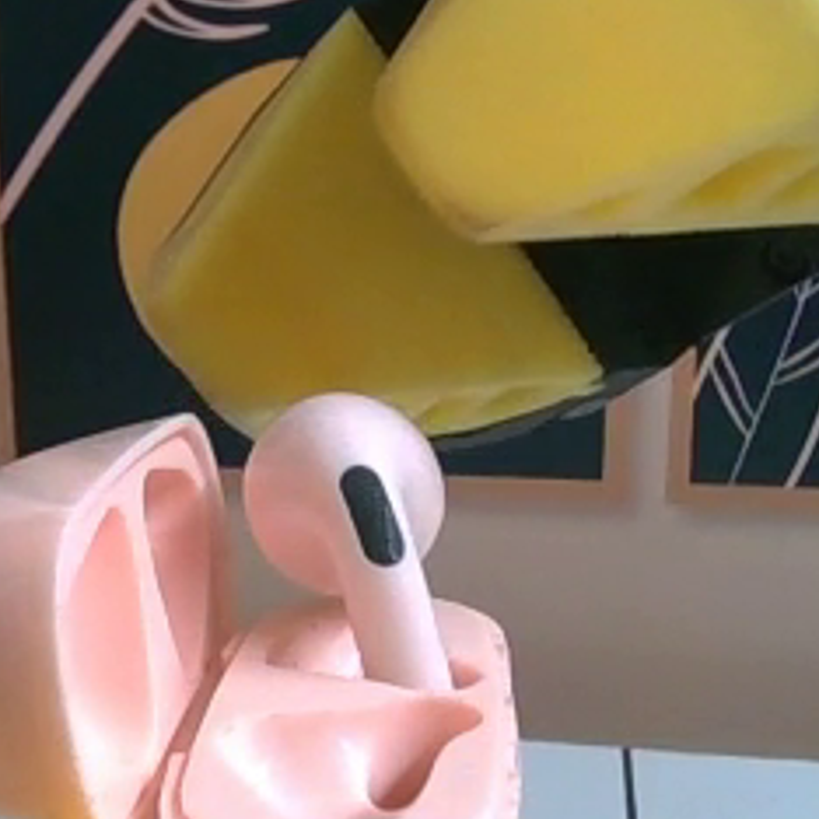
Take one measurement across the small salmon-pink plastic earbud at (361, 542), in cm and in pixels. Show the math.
Physical size ≈ 1.2 cm
Endpoints: (261, 547), (433, 540)
Apparent size = √((433 − 261)² + (547 − 540)²) = 172 px
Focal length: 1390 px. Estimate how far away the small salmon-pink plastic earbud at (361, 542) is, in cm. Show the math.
Depth = focal length × physical size / apparent size = 1390 × 1.2 / 172 = 9.7 cm
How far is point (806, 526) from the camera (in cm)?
67.2
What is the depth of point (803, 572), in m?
0.677
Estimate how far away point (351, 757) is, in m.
0.085
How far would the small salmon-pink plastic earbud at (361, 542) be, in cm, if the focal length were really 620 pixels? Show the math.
Depth = focal length × physical size / apparent size = 620 × 1.2 / 172 = 4.3 cm
